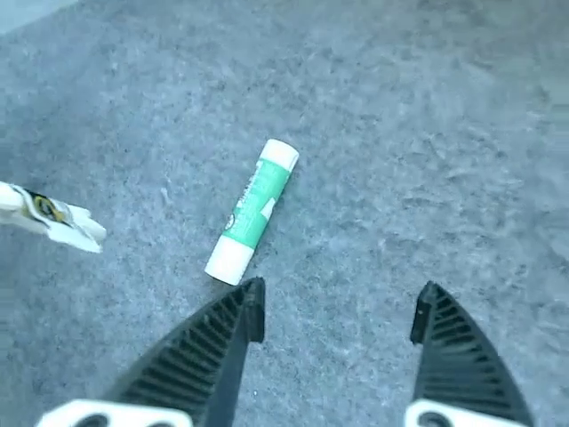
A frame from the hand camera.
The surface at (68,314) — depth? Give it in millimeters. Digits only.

249

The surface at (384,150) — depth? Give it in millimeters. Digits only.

221

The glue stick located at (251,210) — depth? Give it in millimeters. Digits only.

214

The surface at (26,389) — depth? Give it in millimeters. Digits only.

243

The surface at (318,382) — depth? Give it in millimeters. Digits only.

198

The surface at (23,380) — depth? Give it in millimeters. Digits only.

245

